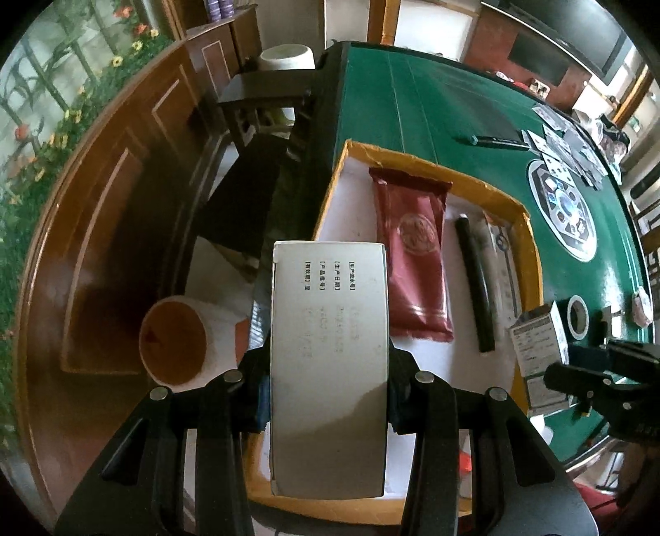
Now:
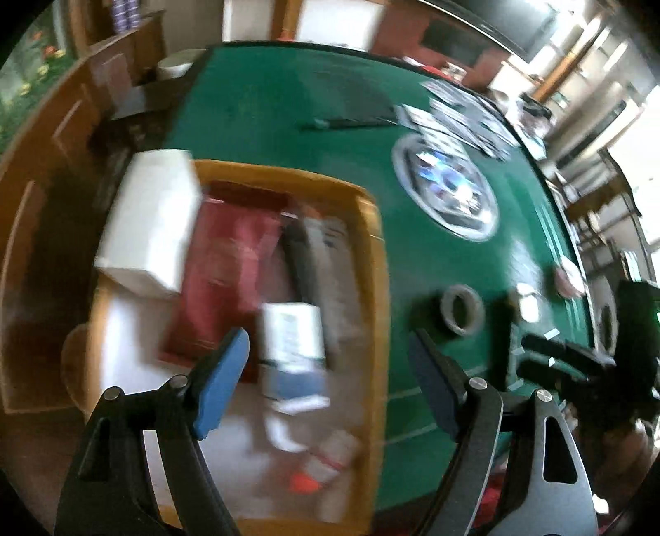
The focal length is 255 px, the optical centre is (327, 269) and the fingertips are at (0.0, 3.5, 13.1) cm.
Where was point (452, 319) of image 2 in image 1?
[571, 325]
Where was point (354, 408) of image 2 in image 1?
[513, 388]
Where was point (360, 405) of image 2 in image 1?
[516, 387]
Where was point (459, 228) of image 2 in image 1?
[572, 248]
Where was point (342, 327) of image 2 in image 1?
[511, 318]
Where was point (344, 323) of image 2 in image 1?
[511, 314]
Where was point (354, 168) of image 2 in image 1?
[504, 185]
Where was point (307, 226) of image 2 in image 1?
[487, 230]
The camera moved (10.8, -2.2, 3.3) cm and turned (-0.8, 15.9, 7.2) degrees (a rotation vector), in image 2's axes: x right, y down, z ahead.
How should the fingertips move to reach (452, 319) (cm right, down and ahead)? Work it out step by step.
Same point in image 1: (571, 325)
Lens distortion: too large to triangulate
Depth by eye ≈ 24.9 cm
Right of the camera ≈ 13.6 cm
Down from the camera ≈ 5.4 cm
From the fingertips = (right, down, depth) - fingertips = (13.6, 5.4, 24.9) - (0.0, 3.5, 13.1) = (13.6, 1.9, 11.8) cm
Between the fingers? no
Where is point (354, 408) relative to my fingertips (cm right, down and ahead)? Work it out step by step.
Same point in image 1: (513, 388)
Lens distortion: too large to triangulate
Depth by eye ≈ 19.6 cm
Right of the camera ≈ 2.4 cm
Down from the camera ≈ 12.0 cm
From the fingertips = (right, down, depth) - fingertips = (2.4, 12.0, 19.6) - (0.0, 3.5, 13.1) = (2.4, 8.5, 6.5) cm
Between the fingers? no
